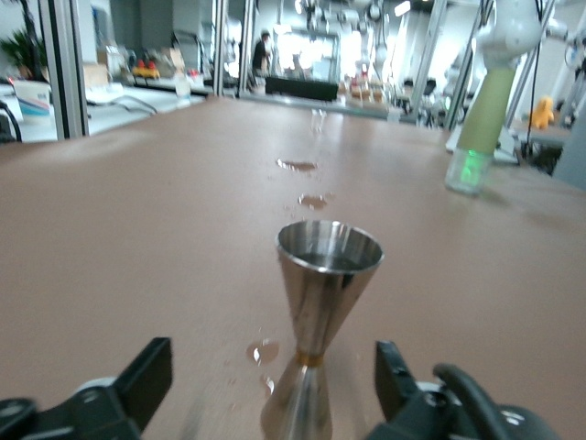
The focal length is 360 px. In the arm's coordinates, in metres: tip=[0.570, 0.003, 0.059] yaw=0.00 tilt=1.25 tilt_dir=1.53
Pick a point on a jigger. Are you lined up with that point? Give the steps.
Jigger: at (328, 293)
Spot straight below the gripper: below the image
Gap right in the image: about 0.020 m
Gap up in the image: about 0.000 m
Image right, in the arm's axes = (cos(yaw), sin(yaw)) = (cos(0.00), sin(0.00)) = (1.000, 0.000)
Image up, in the arm's axes = (-sin(yaw), cos(yaw)) = (0.000, 1.000)
Move = gap right * image right + gap up * image up = 0.020 * (1.000, 0.000) + 0.000 * (0.000, 1.000) = (0.020, 0.000) m
New position = tip + move = (0.570, 0.003) + (0.020, 0.000) = (0.590, 0.003) m
Length of the move = sqrt(0.020^2 + 0.000^2) = 0.02000 m
Lined up (within 0.02 m)? 0.02000 >= 0.02, so no
